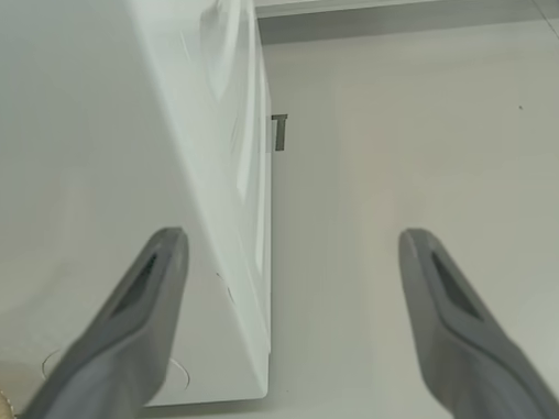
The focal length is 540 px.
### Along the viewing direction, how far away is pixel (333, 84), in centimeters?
It's 81.7 cm away.

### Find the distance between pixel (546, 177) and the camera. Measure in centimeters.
Pixel (546, 177) sits about 62.3 cm away.

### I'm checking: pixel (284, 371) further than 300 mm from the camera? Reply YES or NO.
YES.

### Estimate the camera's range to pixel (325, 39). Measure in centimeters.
Depth: 92.2 cm.

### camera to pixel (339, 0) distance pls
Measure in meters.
Around 0.823 m.

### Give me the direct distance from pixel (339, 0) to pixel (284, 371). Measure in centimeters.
Looks like 57.6 cm.

